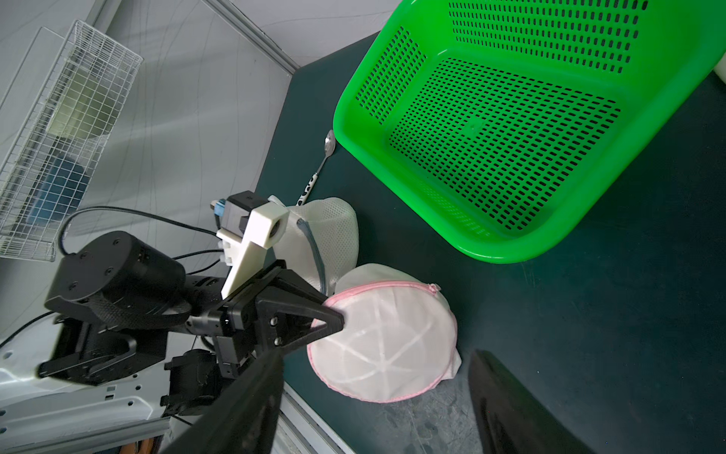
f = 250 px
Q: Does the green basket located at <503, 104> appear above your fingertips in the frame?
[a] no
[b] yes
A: b
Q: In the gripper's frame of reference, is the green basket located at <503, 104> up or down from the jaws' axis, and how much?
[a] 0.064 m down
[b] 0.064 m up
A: b
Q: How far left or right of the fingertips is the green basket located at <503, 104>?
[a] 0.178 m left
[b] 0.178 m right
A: b
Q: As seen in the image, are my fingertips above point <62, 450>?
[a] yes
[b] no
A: a
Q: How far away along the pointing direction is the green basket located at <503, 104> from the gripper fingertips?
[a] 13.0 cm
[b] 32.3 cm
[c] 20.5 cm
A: b
